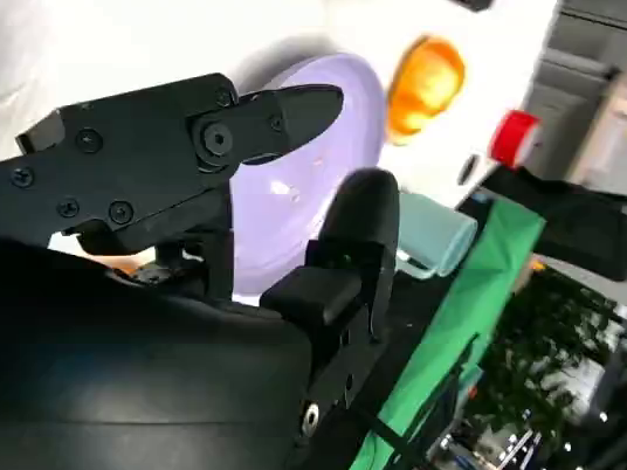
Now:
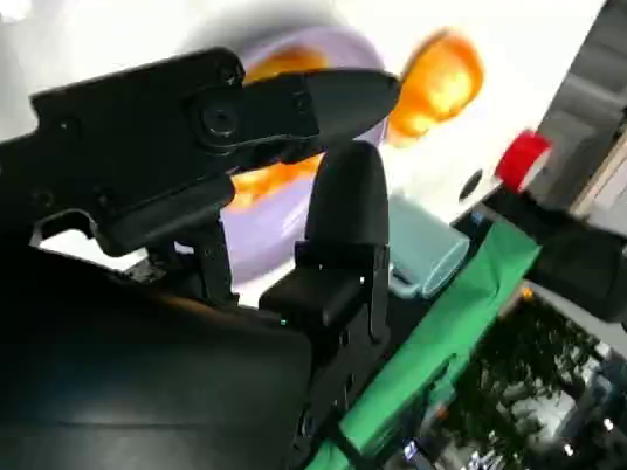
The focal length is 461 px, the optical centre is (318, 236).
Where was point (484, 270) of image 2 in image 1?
[493, 249]
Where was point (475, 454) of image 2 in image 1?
[512, 436]
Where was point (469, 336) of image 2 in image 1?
[488, 314]
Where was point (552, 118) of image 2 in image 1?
[537, 94]
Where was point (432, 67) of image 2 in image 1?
[418, 69]
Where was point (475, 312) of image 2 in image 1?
[491, 290]
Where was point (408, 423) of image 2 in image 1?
[443, 409]
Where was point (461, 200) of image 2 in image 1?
[460, 185]
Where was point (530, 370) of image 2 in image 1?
[553, 342]
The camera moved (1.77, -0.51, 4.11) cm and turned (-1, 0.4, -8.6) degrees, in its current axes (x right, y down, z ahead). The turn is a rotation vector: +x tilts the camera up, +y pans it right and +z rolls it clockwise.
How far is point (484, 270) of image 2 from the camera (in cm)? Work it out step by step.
Match in image 1: (493, 249)
Lens distortion: small
Corrected for the turn = (493, 249) rotated by (1, -0.4, 8.6) degrees = (486, 267)
Shift in y = 267 − 270 = -3 px, too small to triangulate
Estimated depth ≈ 102.5 cm
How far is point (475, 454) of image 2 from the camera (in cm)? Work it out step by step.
Match in image 1: (512, 436)
Lens distortion: small
Corrected for the turn = (512, 436) rotated by (1, -0.4, 8.6) degrees = (476, 452)
Shift in y = 452 − 454 = -2 px, too small to triangulate
Estimated depth ≈ 388.4 cm
